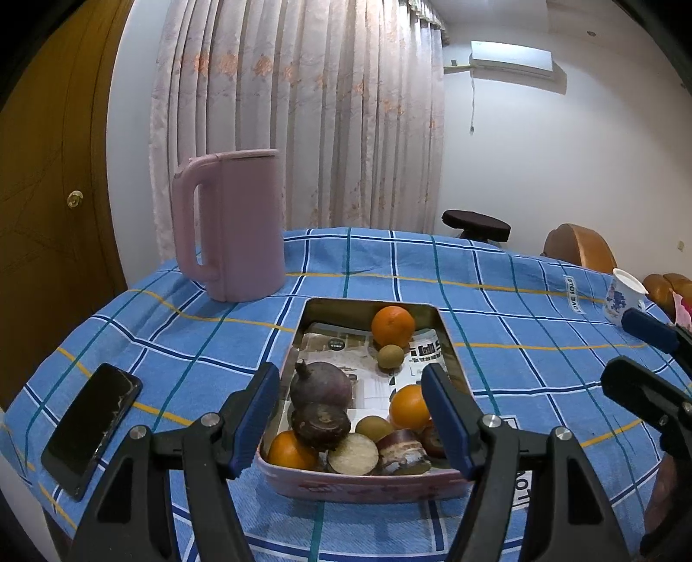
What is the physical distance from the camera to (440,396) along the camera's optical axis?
0.092 meters

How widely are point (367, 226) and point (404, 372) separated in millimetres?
1502

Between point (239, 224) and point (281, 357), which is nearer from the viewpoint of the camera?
point (281, 357)

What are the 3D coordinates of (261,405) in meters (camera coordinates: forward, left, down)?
(0.091, 0.033, 0.041)

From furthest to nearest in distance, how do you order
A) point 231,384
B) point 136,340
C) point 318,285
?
point 318,285
point 136,340
point 231,384

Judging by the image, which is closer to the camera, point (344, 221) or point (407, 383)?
point (407, 383)

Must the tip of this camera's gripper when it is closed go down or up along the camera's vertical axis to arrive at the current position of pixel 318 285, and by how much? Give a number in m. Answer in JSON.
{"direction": "up", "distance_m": 0.054}

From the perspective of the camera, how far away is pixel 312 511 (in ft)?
0.440

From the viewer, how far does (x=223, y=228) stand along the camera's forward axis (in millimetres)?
318

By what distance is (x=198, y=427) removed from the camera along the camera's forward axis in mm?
67

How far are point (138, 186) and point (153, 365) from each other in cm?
74.8

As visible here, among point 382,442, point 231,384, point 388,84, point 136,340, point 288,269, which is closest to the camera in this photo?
point 382,442

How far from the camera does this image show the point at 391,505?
0.141 m

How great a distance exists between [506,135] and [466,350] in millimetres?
2631

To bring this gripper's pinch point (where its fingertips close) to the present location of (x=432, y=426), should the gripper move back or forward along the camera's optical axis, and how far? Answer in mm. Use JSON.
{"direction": "forward", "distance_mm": 50}

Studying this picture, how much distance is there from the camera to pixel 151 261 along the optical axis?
772 mm

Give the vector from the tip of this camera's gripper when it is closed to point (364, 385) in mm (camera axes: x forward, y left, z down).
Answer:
(114, -15, 49)

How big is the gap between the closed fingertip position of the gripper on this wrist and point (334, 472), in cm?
7.8

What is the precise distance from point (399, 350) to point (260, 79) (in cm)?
110.2

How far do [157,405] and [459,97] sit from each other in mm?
2986

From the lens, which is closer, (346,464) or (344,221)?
(346,464)

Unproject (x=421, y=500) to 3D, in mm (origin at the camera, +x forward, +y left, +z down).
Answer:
(141, -51, 142)

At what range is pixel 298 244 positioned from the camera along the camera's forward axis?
18.95 inches

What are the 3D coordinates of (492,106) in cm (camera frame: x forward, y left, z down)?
(177.9, -138.9, -184.3)

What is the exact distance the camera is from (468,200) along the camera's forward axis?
2.365m

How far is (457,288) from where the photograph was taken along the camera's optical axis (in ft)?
1.378

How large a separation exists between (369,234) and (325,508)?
17.07 inches
